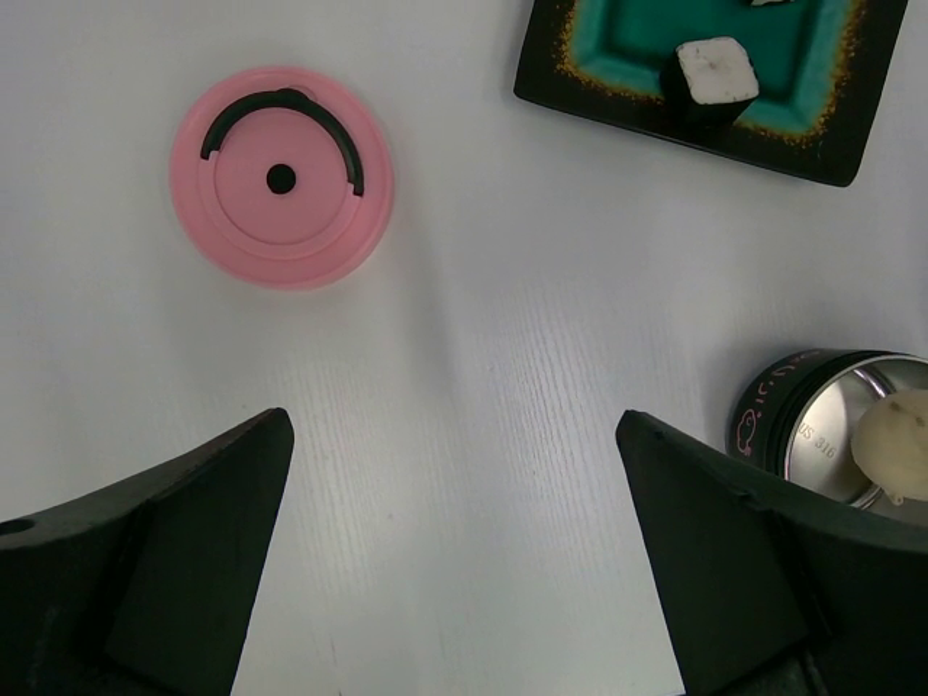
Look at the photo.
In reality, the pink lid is 4.8 inches wide.
